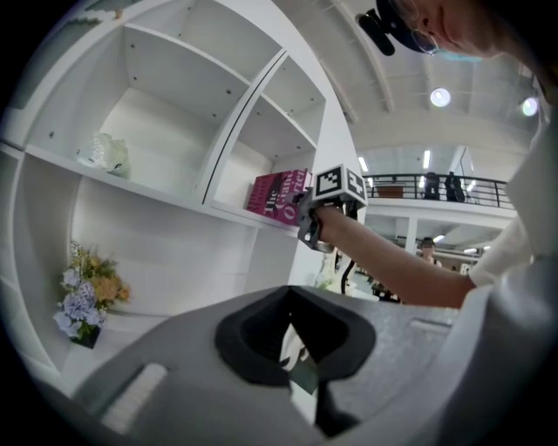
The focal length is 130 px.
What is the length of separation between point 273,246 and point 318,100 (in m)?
0.688

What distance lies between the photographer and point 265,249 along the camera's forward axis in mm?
522

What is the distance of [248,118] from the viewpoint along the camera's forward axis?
34.4 centimetres

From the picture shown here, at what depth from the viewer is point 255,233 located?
583 millimetres

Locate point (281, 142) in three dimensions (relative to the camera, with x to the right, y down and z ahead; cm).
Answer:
(-1.0, -28.9, 44.1)

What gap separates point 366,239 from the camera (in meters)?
0.190

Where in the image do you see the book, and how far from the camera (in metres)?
(279, 194), 0.409 metres

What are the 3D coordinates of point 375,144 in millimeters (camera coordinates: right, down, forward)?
(2966, -2499, 3400)

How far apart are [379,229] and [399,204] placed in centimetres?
224.3

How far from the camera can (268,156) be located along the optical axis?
553 millimetres

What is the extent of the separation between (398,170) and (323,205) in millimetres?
5853

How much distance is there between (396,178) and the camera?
128.98 inches

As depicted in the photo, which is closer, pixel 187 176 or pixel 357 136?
pixel 187 176

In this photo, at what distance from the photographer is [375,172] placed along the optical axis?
439.0cm

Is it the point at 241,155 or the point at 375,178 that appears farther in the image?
the point at 375,178

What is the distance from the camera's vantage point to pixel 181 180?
37.0 cm

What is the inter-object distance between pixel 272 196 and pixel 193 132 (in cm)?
37.3
